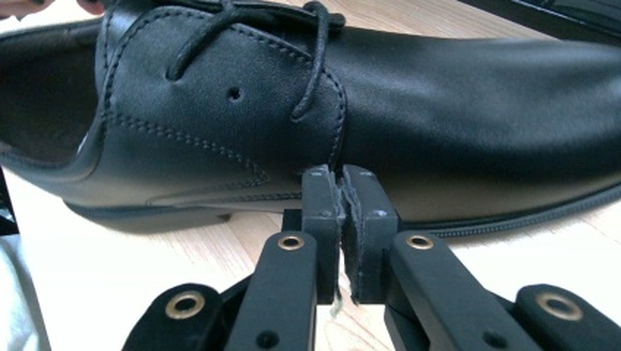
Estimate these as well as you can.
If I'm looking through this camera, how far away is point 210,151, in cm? About 10.8 centimeters.
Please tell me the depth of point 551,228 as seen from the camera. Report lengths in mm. 130 millimeters.
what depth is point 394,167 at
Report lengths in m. Approximately 0.113 meters.
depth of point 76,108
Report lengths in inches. It's about 5.3 inches away.
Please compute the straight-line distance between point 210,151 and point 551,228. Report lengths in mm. Around 139 millimeters, point to point.
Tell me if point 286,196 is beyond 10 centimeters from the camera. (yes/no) Yes.
